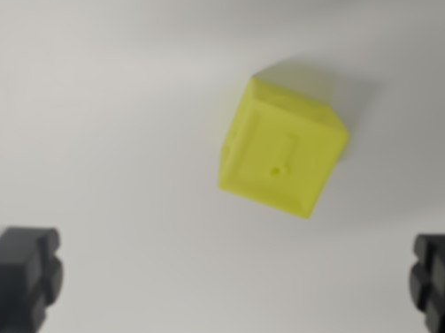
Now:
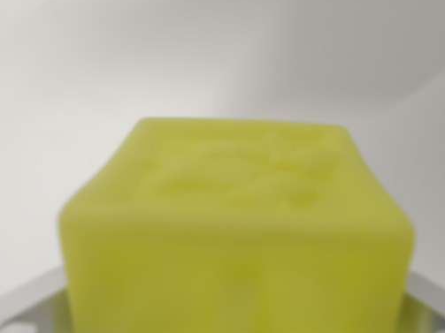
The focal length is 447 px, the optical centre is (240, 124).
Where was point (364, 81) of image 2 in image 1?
[364, 125]
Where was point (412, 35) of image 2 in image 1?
[405, 105]
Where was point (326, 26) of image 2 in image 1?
[352, 81]
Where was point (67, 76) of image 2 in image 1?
[164, 58]
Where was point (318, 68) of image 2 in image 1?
[338, 107]
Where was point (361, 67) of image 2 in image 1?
[365, 115]
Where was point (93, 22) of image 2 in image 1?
[197, 28]
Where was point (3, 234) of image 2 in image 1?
[71, 155]
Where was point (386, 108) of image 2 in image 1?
[372, 147]
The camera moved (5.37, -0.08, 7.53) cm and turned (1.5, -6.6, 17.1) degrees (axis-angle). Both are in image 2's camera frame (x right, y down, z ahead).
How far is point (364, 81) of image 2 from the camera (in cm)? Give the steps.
Match in image 1: (364, 125)
Lens distortion: small
Corrected for the turn = (364, 125) rotated by (-1.5, 6.6, -17.1) degrees = (417, 91)
Parallax in x = 417 - 364 = 53 px
Pixels from centre = 417 - 240 = 177 px
Depth = (focal length * move right - pixels from centre * move ahead) / parallax = (447 * 5.37 - 177 * 7.53) / 53 = (2400.39 - 1332.81) / 53 = 1067.58 / 53 = 20.1 cm
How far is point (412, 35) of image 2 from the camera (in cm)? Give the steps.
Match in image 1: (405, 105)
Lens distortion: small
Corrected for the turn = (405, 105) rotated by (-1.5, 6.6, -17.1) degrees = (453, 58)
Parallax in x = 453 - 412 = 41 px
Pixels from centre = 453 - 240 = 213 px
Depth = (focal length * move right - pixels from centre * move ahead) / parallax = (447 * 5.37 - 213 * 7.53) / 41 = (2400.39 - 1603.89) / 41 = 796.5 / 41 = 19.4 cm
